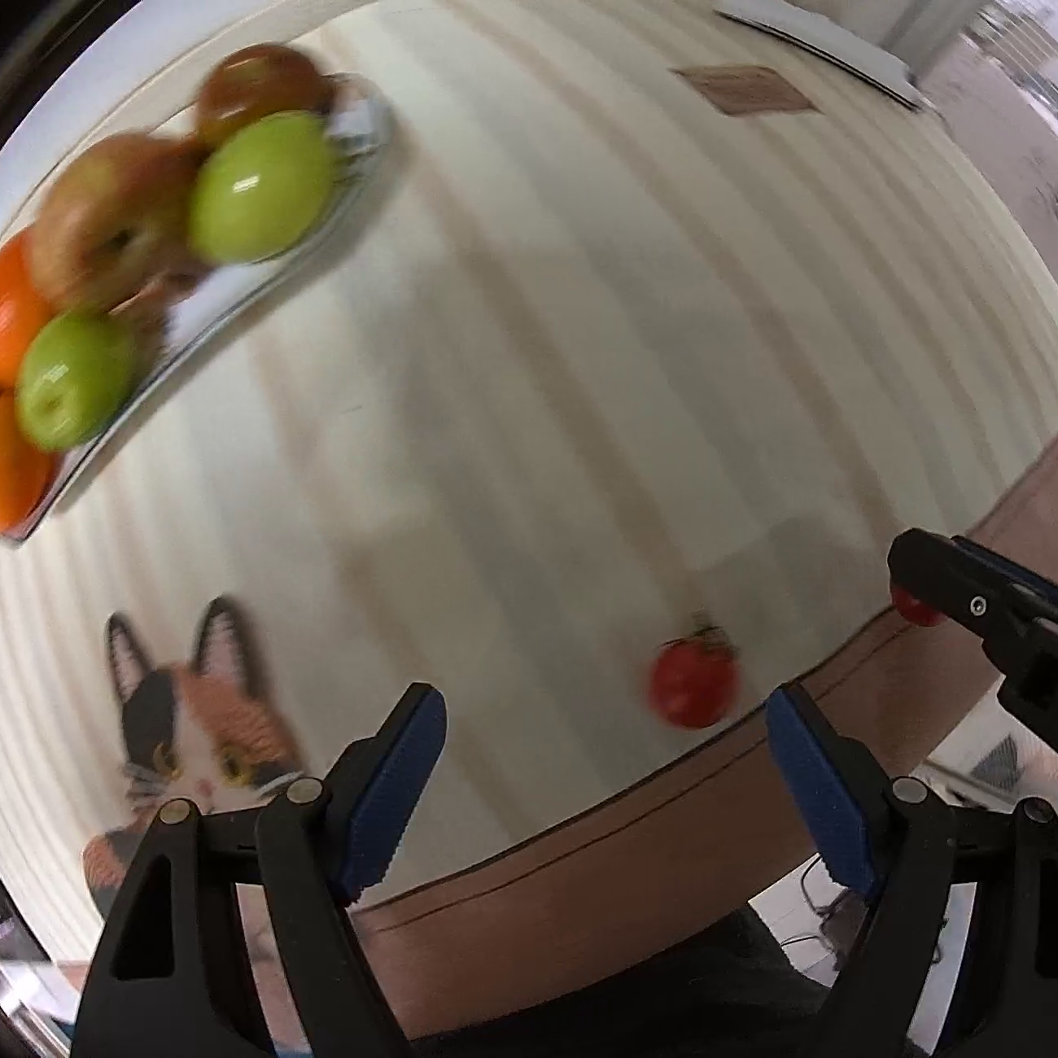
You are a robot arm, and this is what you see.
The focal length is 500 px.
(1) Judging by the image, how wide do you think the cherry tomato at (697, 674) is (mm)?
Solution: Approximately 32mm
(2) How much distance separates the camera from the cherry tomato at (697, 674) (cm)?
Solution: Approximately 15cm
